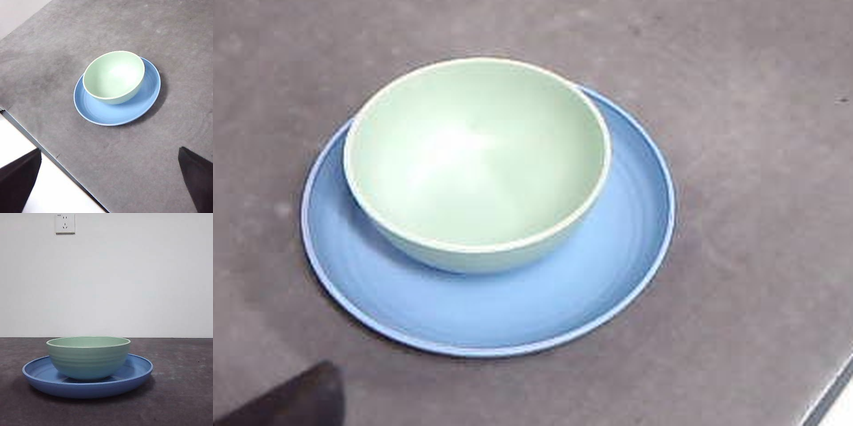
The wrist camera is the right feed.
* **L/R of the plate near (615,274) w.r.t. gripper:** left
* **gripper lateral delta to the bowl near (477,158):** left: 10.9 cm
* **jaw tips to the bowl near (477,158) forward along the tool axis:** 37.2 cm
* **tool tip to the plate near (615,274) along axis:** 31.3 cm
